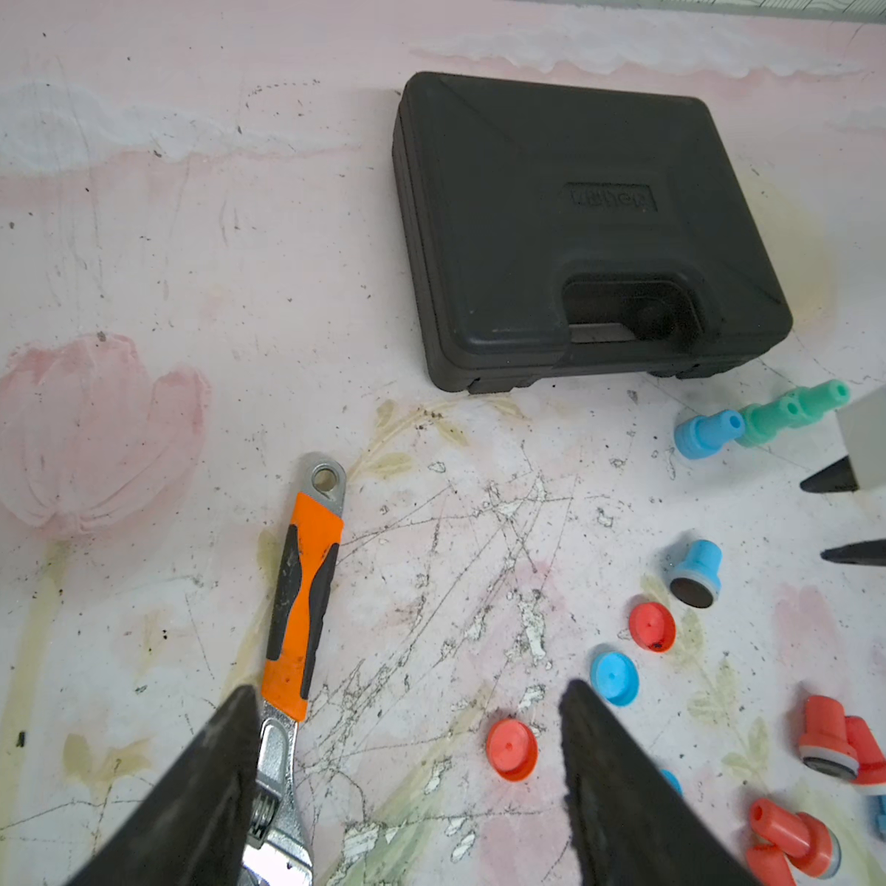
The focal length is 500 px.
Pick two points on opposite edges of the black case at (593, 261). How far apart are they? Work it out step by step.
Actual span ≈ 18.3 cm
Opposite edges: (581, 89), (602, 372)
Span in pixels = √((602 - 581)² + (372 - 89)²) = 284 px
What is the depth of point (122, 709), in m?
0.233
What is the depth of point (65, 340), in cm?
27.8
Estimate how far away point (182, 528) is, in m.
0.262
